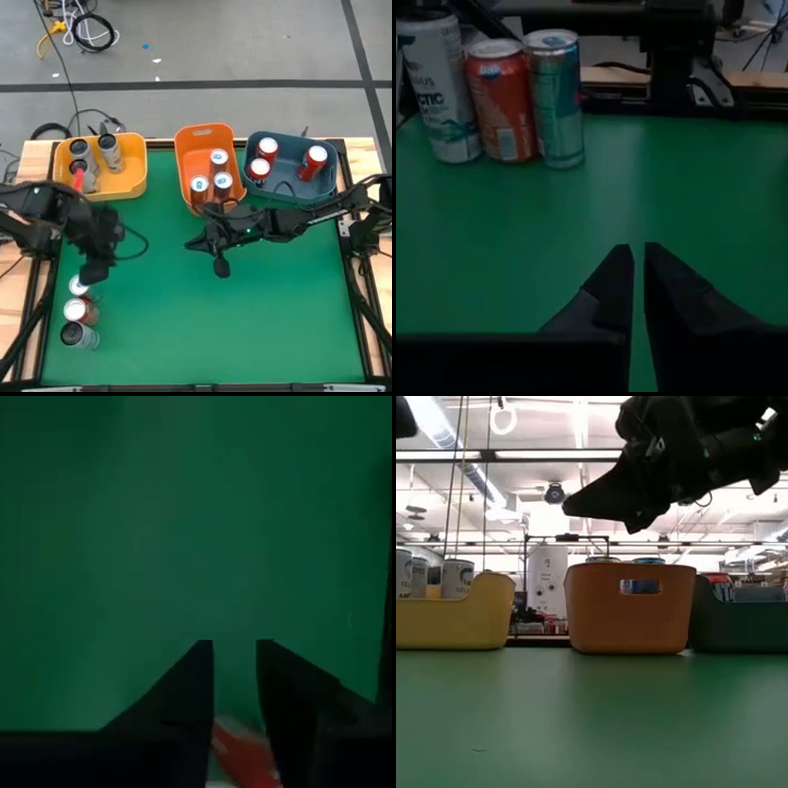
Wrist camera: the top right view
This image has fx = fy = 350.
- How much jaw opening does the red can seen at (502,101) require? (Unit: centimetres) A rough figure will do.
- about 6 centimetres
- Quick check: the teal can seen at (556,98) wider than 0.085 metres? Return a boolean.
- false
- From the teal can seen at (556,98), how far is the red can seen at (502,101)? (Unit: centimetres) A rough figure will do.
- about 6 centimetres
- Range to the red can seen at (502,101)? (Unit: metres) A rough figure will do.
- about 0.35 metres
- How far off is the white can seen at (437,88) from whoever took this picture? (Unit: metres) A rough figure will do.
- about 0.34 metres
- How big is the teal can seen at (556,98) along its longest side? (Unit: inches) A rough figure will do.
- about 5 inches
